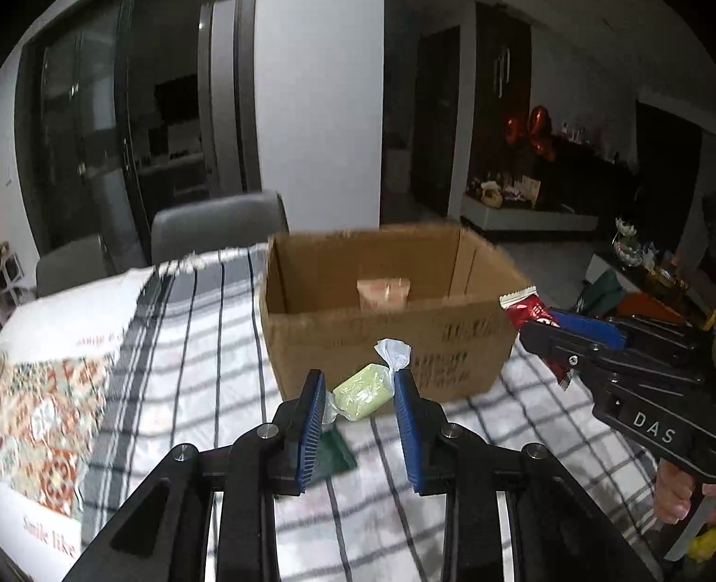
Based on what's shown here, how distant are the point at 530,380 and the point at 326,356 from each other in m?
0.284

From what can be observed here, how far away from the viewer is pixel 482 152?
2.179 m

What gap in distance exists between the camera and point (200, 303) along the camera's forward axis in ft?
1.498

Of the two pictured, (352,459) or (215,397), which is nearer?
(352,459)

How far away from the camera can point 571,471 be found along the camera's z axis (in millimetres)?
204

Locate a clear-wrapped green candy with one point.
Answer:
(362,398)

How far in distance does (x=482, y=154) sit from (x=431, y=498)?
265.5 centimetres

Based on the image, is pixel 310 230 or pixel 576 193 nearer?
pixel 310 230

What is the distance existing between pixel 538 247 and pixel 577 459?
275.1 cm

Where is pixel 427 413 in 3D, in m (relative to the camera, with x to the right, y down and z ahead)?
(0.022, 0.039, 0.085)

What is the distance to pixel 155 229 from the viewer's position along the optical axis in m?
0.594

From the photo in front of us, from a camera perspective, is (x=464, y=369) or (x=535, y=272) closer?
(x=464, y=369)

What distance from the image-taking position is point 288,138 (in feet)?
3.816

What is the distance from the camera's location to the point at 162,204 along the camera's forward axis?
2.693 meters

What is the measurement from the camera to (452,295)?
38.1cm

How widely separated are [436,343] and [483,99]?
257.9cm

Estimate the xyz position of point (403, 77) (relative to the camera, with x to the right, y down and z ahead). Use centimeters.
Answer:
(55.3, -264.2, 279.6)

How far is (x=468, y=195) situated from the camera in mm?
2313
